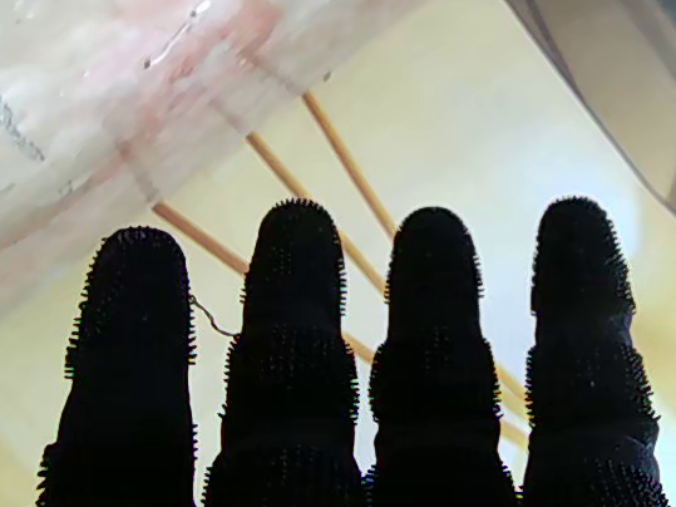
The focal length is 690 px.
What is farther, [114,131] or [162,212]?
[162,212]

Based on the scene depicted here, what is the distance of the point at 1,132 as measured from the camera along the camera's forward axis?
10.97 inches

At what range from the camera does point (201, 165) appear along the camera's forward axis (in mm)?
551

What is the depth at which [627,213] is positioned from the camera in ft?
2.325

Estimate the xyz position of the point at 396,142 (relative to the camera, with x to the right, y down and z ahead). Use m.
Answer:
(0.057, -0.106, 0.647)

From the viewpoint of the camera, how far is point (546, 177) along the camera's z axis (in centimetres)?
68.8

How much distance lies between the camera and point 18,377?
55.9 centimetres

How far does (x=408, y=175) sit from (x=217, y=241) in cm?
18.4

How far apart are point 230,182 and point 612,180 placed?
0.403 metres

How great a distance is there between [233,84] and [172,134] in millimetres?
48

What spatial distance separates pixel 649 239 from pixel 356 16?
0.417 metres

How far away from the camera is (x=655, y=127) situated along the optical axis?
731 mm

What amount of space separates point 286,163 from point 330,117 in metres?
0.061

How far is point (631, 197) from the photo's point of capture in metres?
0.713

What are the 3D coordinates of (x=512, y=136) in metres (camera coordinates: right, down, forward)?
(0.180, -0.120, 0.682)

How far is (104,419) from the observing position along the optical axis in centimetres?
9.6

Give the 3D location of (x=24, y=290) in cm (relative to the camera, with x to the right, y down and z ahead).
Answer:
(-20.5, 2.2, 49.9)

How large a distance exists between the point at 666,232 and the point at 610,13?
257 mm

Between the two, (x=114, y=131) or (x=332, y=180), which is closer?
(x=114, y=131)

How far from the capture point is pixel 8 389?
1.825 ft
